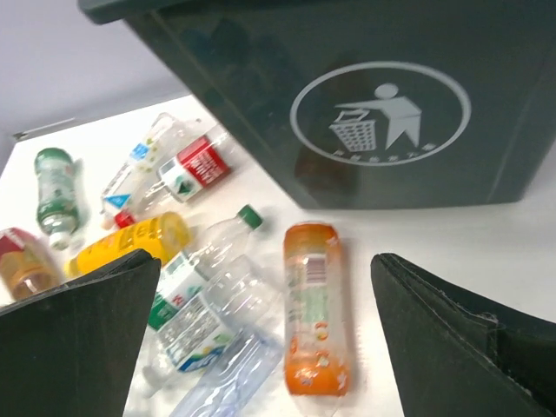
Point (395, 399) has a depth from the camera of 15 inches.
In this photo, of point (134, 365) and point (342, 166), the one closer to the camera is point (134, 365).
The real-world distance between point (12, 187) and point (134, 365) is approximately 34 inches.
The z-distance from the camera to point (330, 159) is 14 inches.
